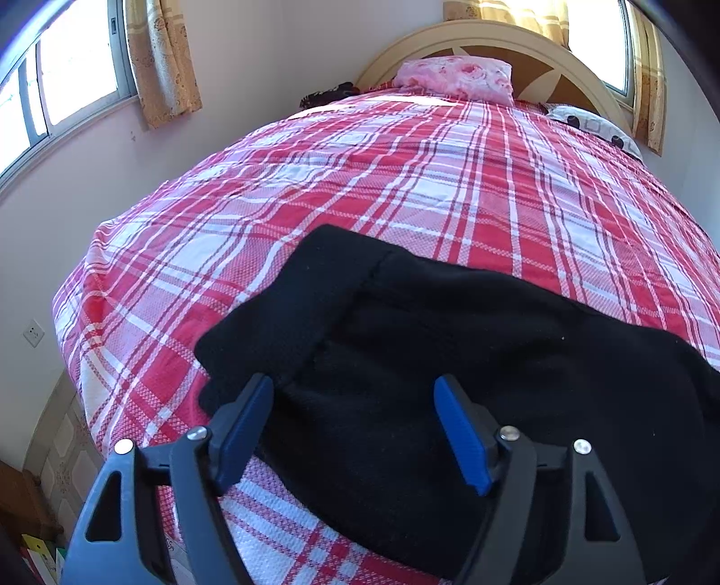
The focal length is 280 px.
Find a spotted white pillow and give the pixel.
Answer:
[590, 125]

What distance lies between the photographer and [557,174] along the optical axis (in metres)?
0.296

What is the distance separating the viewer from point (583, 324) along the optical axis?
11.3 cm

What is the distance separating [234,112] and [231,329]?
1.662 metres

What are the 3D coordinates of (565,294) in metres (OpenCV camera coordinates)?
(0.154, -0.009, 0.155)

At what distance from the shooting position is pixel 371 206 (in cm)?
23.6

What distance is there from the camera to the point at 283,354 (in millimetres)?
120

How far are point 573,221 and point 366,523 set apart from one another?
12.85 inches

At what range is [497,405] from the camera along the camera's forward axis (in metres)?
0.105

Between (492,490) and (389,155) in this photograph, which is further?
(389,155)

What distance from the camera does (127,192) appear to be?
84.6 centimetres

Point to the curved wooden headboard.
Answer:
(494, 36)

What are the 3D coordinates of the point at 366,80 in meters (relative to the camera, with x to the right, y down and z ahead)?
(0.091, -1.480, 1.350)

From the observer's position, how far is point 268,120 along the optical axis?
143.2 cm

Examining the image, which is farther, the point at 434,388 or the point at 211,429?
the point at 434,388

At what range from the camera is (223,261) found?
0.657ft

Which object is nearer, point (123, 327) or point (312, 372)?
point (312, 372)

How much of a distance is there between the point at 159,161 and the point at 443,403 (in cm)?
145.9

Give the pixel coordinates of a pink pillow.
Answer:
(455,78)

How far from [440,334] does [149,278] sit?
242 mm
